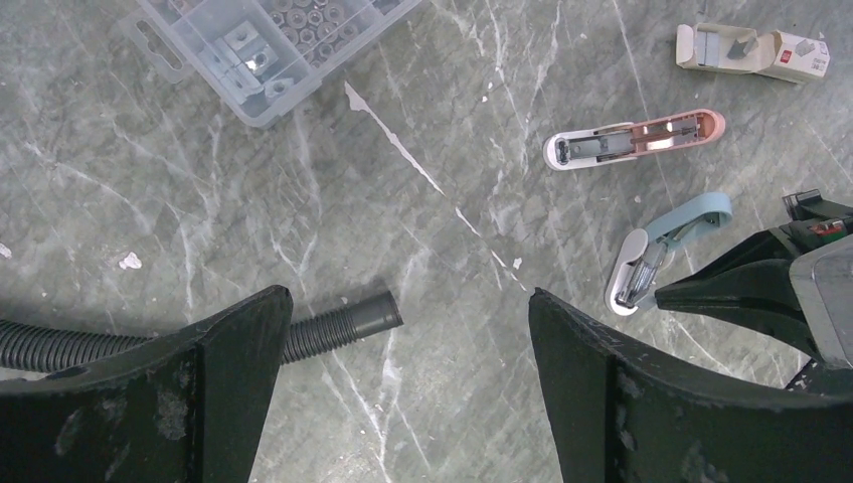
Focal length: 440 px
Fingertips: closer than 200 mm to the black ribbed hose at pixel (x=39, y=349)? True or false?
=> False
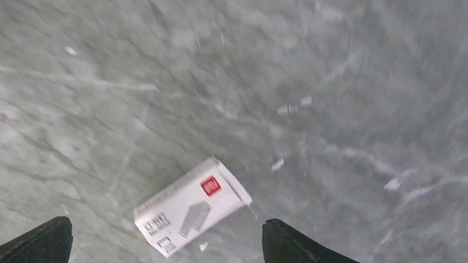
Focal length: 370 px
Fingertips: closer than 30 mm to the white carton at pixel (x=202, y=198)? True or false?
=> False
